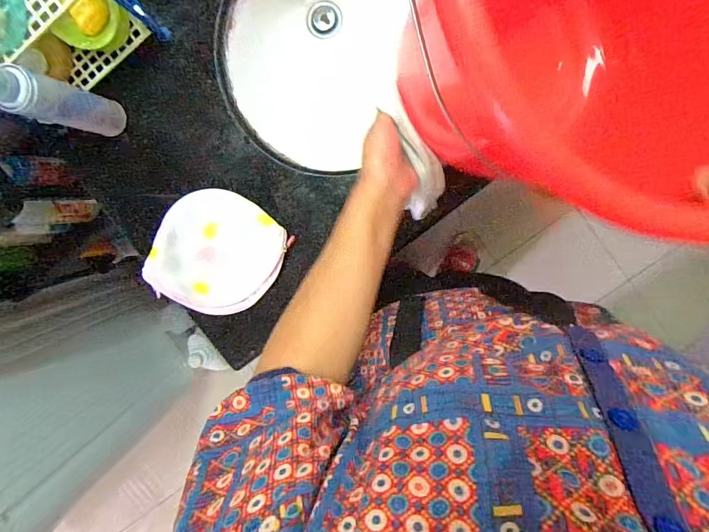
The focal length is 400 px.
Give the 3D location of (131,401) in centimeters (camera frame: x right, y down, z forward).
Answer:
(-63.1, 38.0, 113.0)

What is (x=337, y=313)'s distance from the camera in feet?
1.25

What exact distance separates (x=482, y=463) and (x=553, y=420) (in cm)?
4.9

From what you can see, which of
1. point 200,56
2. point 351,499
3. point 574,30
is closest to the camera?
point 351,499

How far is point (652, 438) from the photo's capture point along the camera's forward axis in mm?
212

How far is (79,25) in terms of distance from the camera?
481 millimetres

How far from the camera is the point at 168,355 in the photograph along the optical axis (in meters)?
1.26

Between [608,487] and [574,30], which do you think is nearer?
[608,487]

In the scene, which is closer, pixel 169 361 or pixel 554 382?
pixel 554 382

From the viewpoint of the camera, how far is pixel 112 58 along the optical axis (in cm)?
54.2

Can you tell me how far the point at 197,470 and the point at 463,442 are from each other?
0.17m

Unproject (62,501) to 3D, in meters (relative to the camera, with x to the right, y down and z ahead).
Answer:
(-0.583, 0.468, 0.801)

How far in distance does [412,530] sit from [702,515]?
0.410 feet

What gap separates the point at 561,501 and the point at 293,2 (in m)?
0.75

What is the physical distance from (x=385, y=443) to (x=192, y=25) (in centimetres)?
60.4

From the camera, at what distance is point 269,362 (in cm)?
36.4

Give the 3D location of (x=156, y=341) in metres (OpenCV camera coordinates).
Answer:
(-0.613, 0.230, 1.229)

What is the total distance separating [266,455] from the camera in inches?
10.05

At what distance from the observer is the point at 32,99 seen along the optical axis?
436 mm

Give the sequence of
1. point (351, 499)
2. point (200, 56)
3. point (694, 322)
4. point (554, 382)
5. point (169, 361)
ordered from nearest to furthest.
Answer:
1. point (351, 499)
2. point (554, 382)
3. point (200, 56)
4. point (169, 361)
5. point (694, 322)

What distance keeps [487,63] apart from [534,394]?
181mm

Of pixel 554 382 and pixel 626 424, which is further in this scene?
pixel 554 382

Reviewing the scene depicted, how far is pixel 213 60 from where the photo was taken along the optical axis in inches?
22.23
